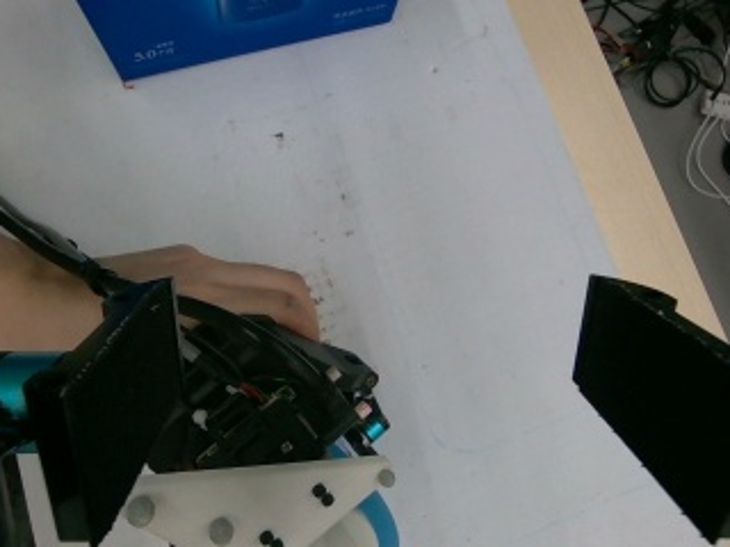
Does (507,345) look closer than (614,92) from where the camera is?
Yes

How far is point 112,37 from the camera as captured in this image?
1.148ft

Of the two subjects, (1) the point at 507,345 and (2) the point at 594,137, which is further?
(2) the point at 594,137

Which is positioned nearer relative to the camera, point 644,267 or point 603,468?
point 603,468

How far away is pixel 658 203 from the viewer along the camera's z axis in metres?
0.489

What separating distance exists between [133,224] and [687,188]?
131.7cm

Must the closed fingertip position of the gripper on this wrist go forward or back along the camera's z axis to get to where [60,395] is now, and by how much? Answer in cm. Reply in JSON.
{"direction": "back", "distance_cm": 5.5}

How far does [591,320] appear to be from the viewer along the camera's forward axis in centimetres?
10.0

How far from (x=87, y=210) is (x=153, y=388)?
358mm

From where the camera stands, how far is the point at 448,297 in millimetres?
418

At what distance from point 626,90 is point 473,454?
121.1 cm

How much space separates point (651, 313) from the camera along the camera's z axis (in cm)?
8.3

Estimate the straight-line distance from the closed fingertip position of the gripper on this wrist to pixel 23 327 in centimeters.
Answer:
20.5

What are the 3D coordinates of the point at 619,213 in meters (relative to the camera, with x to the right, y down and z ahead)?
(0.236, -0.056, 0.481)

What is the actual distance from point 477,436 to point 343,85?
1.040ft

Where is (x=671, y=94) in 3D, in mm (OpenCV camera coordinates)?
(767, -450, 1301)

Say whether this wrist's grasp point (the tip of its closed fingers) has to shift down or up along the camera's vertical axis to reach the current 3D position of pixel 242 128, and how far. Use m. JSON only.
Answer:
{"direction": "up", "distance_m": 0.129}

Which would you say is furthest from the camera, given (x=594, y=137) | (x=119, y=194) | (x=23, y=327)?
(x=594, y=137)

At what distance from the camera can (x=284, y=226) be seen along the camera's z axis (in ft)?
1.330

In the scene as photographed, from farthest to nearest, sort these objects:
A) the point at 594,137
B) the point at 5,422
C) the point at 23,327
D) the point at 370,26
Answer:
the point at 594,137
the point at 370,26
the point at 23,327
the point at 5,422

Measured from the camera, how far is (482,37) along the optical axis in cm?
46.8

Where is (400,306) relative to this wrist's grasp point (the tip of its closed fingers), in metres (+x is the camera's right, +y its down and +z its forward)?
(0.028, 0.021, 0.297)

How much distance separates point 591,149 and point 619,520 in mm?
326

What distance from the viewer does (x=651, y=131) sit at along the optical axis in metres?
1.277

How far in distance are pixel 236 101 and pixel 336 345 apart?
224 millimetres

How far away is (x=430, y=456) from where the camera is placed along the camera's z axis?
393 millimetres

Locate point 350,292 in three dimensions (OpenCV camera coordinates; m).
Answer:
(-0.013, 0.016, 0.405)
